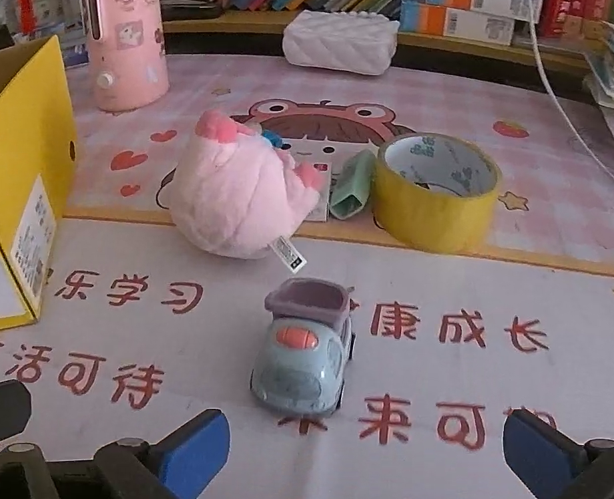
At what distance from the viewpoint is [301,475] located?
19.8 cm

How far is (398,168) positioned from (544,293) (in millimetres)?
138

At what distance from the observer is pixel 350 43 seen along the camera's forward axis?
1.698 feet

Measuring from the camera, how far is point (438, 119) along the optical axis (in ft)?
1.538

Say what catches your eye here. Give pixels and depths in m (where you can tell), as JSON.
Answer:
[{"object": "toy car", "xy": [305, 355], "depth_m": 0.203}, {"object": "yellow tape roll", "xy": [436, 192]}, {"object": "pink plush pig", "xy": [241, 188], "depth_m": 0.262}]

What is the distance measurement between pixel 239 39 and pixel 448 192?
0.441 m

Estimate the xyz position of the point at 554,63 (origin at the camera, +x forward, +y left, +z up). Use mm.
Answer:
(549, -306, 245)

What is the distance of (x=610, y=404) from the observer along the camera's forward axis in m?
0.216

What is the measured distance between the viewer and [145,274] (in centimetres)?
29.8

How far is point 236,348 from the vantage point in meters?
0.253

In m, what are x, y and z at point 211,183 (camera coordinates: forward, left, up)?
(0.258, 0.050, 0.035)

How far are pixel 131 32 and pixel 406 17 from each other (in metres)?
0.334

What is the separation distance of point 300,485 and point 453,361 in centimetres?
10.3

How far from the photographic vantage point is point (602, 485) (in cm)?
6.4

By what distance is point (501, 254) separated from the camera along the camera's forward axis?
309mm

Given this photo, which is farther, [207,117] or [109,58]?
[109,58]

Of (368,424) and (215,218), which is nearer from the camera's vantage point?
(368,424)

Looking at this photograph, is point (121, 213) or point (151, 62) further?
point (151, 62)
